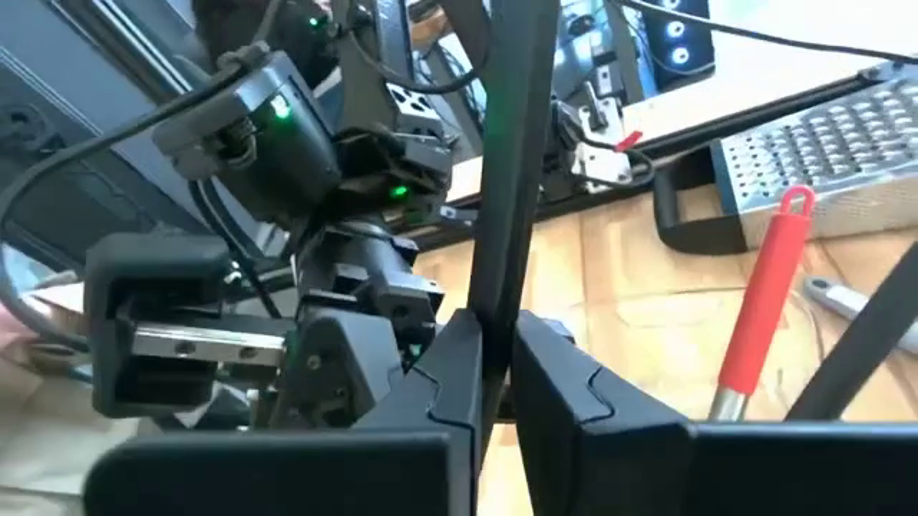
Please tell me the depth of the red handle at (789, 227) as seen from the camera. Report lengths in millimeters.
About 278 millimeters.
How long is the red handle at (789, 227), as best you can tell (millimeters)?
About 132 millimeters.
